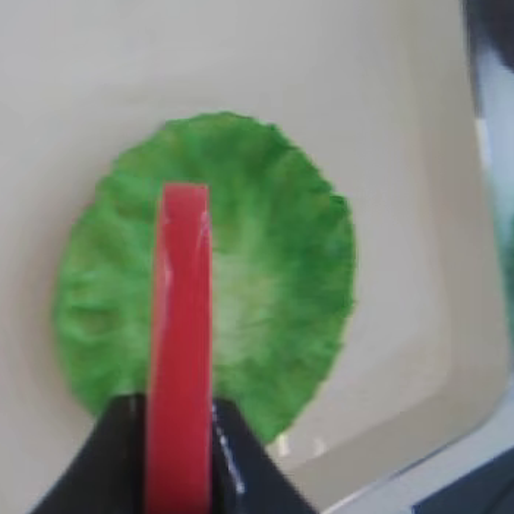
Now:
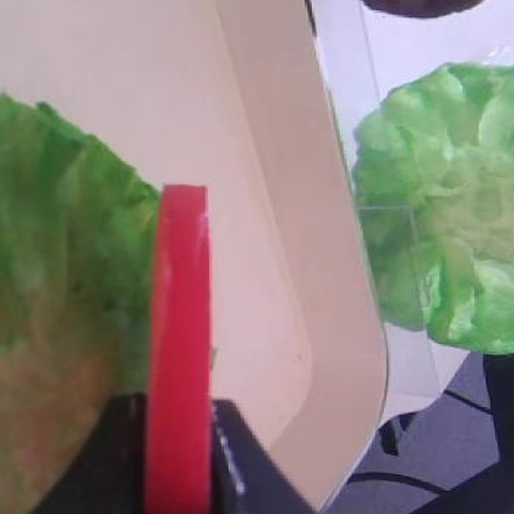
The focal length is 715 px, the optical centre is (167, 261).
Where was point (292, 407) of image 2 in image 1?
[428, 386]
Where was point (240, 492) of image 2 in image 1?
on the gripper
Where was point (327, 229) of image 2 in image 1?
[473, 251]
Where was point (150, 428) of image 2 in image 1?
on the gripper
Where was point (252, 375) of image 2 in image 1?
[396, 348]
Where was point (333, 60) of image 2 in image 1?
[496, 129]
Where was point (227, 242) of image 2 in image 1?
[391, 245]
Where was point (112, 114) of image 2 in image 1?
[318, 143]
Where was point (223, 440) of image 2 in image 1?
on the gripper
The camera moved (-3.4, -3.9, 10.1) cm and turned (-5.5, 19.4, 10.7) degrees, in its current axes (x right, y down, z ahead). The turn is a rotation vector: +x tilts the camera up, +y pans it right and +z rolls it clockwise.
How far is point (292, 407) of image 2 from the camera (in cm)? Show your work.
Same point in image 1: (428, 386)
Lens distortion: small
With the camera's turn undone = (428, 386) rotated by (5.5, -19.4, -10.7) degrees = (186, 285)
Shift in y = 285 - 407 = -122 px
Pixels from centre = 285 - 261 = 24 px
Depth = (focal length * move down - pixels from centre * move ahead) / shift = (715 * (-3.9) - 24 * 10.1) / (-122) = (-2788.5 - 242.4) / (-122) = -3030.9 / (-122) = 24.8 cm
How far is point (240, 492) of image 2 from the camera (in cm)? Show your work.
Same point in image 1: it moves with the camera, so can't triangulate
Depth: about 8.6 cm
